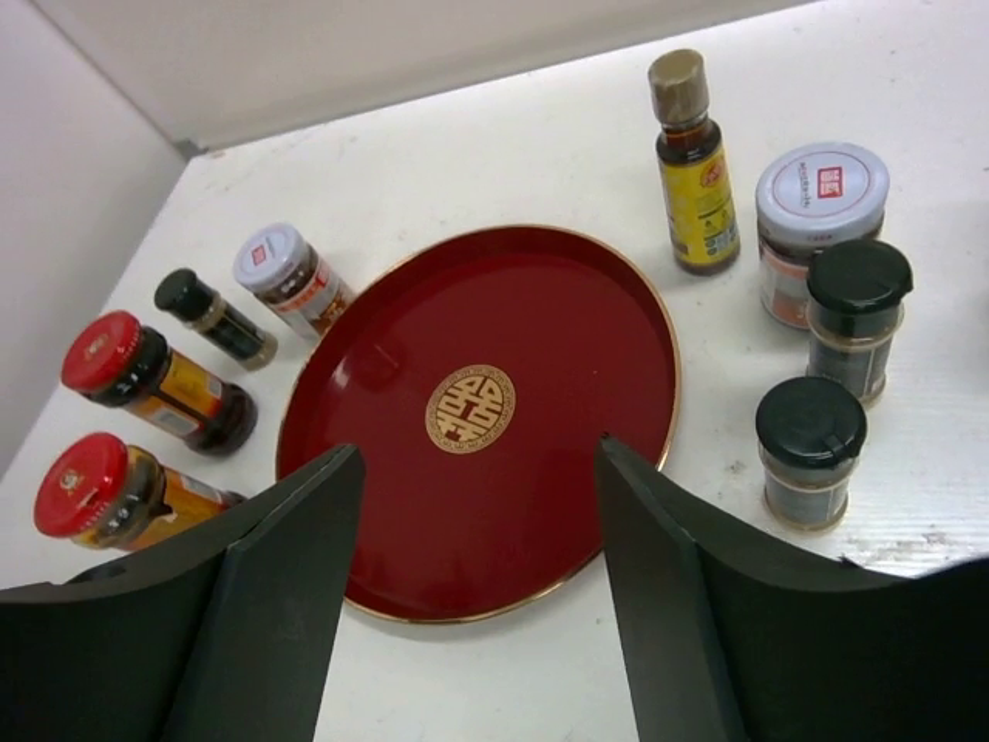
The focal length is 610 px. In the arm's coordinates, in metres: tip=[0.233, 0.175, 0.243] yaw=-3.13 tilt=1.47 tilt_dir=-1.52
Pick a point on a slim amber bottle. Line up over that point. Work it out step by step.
Slim amber bottle: at (693, 161)
Spot straight below the gripper: (656, 630)
Error right in the picture ≈ 0.075 m
Error up in the picture ≈ 0.222 m
Picture right, in the arm's axes = (cos(yaw), sin(yaw)) = (cos(-3.13), sin(-3.13)) = (-1.000, -0.012)
Picture up, in the arm's axes = (-sin(yaw), cos(yaw)) = (0.012, -1.000)
Move = error right · picture right + error up · picture up = 0.075 · (-1.000, -0.012) + 0.222 · (0.012, -1.000) = (-0.072, -0.223) m
Target = tip + move = (0.233, 0.175) + (-0.072, -0.223) = (0.161, -0.048) m
Distance to move = √((-0.072)² + (-0.223)²) = 0.234 m
Lined up to begin with (within 0.02 m)? 0.234 ≥ 0.02, so no
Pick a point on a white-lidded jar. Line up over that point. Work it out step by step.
White-lidded jar: at (819, 217)
Spot straight below the gripper: (656, 630)
Error right in the picture ≈ 0.125 m
Error up in the picture ≈ 0.165 m
Picture right, in the arm's axes = (cos(yaw), sin(yaw)) = (cos(-3.13), sin(-3.13)) = (-1.000, -0.012)
Picture up, in the arm's axes = (-sin(yaw), cos(yaw)) = (0.012, -1.000)
Move = error right · picture right + error up · picture up = 0.125 · (-1.000, -0.012) + 0.165 · (0.012, -1.000) = (-0.123, -0.167) m
Target = tip + move = (0.233, 0.175) + (-0.123, -0.167) = (0.110, 0.008) m
Distance to move = √((-0.123)² + (-0.167)²) = 0.207 m
Lined up to begin with (within 0.02 m)? 0.207 ≥ 0.02, so no
